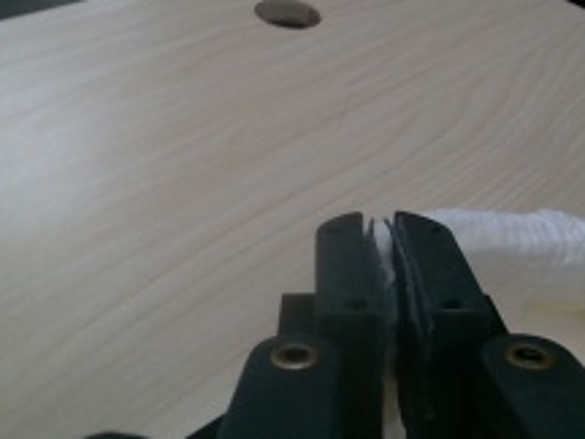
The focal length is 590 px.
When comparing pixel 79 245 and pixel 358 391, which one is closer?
pixel 358 391

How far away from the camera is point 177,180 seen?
0.948 feet

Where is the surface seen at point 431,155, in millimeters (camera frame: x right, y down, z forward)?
(79, -36, 327)

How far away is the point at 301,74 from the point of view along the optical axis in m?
0.374

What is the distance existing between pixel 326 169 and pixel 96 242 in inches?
4.74

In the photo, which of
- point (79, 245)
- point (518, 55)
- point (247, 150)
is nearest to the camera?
point (79, 245)

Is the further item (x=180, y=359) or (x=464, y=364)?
(x=180, y=359)

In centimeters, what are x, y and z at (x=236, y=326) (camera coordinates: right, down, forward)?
(-2.1, 4.2, 23.3)

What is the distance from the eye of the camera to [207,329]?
9.05 inches

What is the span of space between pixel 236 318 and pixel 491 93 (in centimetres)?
24.9

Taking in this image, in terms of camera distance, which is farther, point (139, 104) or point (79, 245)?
point (139, 104)

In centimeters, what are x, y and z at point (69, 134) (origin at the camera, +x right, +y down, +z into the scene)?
(-11.3, -4.3, 30.5)

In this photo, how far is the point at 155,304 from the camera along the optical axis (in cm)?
23.6

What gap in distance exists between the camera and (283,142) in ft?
1.053

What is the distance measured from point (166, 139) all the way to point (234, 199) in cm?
5.6

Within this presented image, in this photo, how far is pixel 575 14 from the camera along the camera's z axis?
500 millimetres

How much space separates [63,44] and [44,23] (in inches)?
1.15

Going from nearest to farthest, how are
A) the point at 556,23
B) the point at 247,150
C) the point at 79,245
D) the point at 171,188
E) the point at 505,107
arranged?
the point at 79,245 < the point at 171,188 < the point at 247,150 < the point at 505,107 < the point at 556,23

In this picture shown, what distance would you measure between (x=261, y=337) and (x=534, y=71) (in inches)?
11.96

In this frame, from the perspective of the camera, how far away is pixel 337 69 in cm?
38.3

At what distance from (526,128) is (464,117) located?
0.132 ft

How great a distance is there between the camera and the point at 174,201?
279mm

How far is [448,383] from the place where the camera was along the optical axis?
0.075 meters
